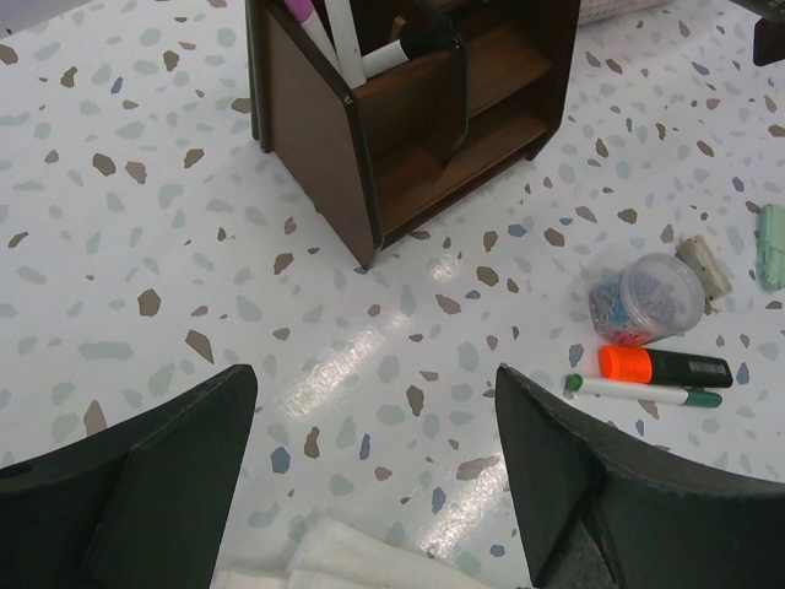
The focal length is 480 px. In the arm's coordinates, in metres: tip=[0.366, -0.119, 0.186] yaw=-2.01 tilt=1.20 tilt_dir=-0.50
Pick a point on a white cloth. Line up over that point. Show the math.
White cloth: pixel (334, 549)
Spot straight below the gripper: (344, 429)
Gap right in the image ≈ -0.004 m
Gap up in the image ≈ -0.068 m
Image right, in the arm's axes = (cos(yaw), sin(yaw)) = (cos(-2.01), sin(-2.01)) = (-0.425, -0.905)
Image up, in the arm's axes = (-sin(yaw), cos(yaw)) = (0.905, -0.425)
Move = gap right × image right + gap up × image up = -0.004 × (-0.425, -0.905) + (-0.068) × (0.905, -0.425) = (-0.060, 0.033) m
Target = tip + move = (0.366, -0.119) + (-0.060, 0.033) = (0.306, -0.086) m
Distance to move = √((-0.060)² + 0.033²) = 0.068 m
Lined up before the move (within 0.02 m)? 0.068 ≥ 0.02, so no
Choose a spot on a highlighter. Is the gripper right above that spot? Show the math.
Highlighter: pixel (633, 365)
Spot straight below the gripper: (344, 429)
Gap right in the image ≈ 0.207 m
Gap up in the image ≈ 0.045 m
Image right, in the arm's axes = (cos(yaw), sin(yaw)) = (cos(-2.01), sin(-2.01)) = (-0.425, -0.905)
Image up, in the arm's axes = (-sin(yaw), cos(yaw)) = (0.905, -0.425)
Move = gap right × image right + gap up × image up = 0.207 × (-0.425, -0.905) + 0.045 × (0.905, -0.425) = (-0.047, -0.206) m
Target = tip + move = (0.366, -0.119) + (-0.047, -0.206) = (0.319, -0.325) m
Distance to move = √((-0.047)² + (-0.206)²) = 0.211 m
Lined up (within 0.02 m)? 0.211 ≥ 0.02, so no
